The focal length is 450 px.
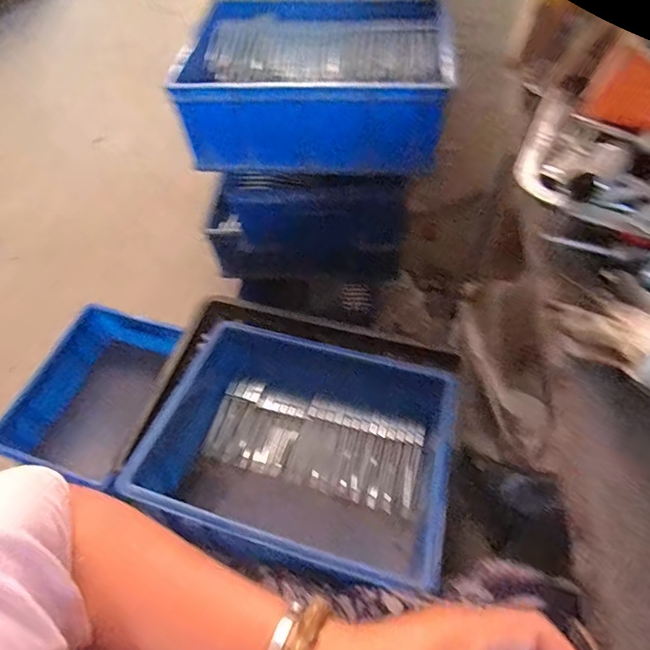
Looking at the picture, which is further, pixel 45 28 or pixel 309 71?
pixel 45 28

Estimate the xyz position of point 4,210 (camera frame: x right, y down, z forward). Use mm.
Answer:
(-907, -324, 1246)

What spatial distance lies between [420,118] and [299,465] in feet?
1.727

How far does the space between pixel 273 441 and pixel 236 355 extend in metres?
0.135

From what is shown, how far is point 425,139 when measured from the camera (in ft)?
2.226

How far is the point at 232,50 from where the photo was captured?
0.753 meters

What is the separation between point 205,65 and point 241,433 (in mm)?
600

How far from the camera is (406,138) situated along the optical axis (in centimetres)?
67.6

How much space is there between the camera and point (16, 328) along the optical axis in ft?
3.860

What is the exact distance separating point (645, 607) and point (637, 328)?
171mm

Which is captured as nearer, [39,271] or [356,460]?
[356,460]

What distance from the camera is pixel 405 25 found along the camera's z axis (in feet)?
2.345

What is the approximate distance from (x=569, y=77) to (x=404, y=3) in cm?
38.1

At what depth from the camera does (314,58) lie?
2.410 ft

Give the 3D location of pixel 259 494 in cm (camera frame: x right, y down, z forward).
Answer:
(-8.9, 23.0, 61.3)

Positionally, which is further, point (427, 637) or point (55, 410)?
point (55, 410)

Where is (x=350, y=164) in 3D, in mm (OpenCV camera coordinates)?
(41, -256, 713)

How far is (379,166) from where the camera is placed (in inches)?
28.09

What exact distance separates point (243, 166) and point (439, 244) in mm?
571

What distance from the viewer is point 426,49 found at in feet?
2.370

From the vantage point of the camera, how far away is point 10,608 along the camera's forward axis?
0.615 feet

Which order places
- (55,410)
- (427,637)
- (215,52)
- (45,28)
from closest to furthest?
(427,637) → (215,52) → (55,410) → (45,28)

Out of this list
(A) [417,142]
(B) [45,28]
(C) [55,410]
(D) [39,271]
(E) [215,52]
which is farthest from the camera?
(B) [45,28]
